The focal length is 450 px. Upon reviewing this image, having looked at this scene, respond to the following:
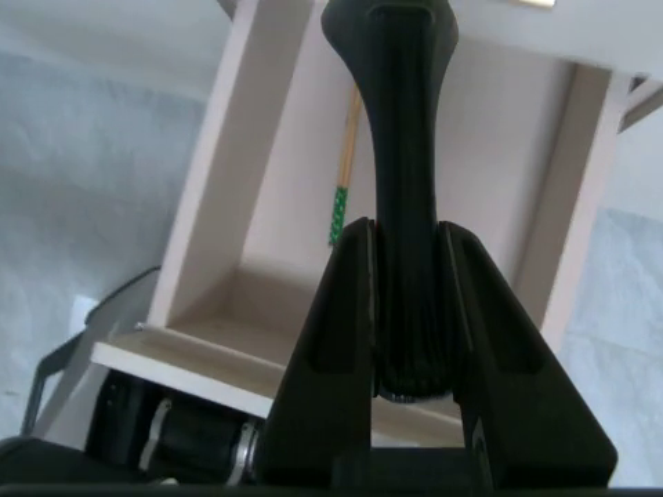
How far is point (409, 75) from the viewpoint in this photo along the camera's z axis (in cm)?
13.4

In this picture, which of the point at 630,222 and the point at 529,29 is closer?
the point at 529,29

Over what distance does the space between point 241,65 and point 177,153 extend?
642 mm

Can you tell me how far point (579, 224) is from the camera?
0.382m

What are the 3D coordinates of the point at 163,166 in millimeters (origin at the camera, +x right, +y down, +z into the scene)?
(-366, -181, 1027)

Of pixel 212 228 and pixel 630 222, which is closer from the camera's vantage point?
pixel 212 228

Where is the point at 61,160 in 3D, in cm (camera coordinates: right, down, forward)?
(-60.6, -19.9, 107.2)

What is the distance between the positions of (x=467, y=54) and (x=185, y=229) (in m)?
0.367

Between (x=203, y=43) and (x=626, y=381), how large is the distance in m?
0.966

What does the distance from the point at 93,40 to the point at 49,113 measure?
1.407ft

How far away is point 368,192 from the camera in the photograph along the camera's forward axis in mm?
535

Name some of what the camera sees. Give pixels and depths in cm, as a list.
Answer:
- utensil (397, 95): 13.3 cm

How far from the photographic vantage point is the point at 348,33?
0.146 m

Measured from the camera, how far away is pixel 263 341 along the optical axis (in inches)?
19.33

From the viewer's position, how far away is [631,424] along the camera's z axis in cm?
85.7

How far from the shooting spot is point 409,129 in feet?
0.431

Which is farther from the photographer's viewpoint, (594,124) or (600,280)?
(600,280)

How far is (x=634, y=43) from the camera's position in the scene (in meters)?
0.337
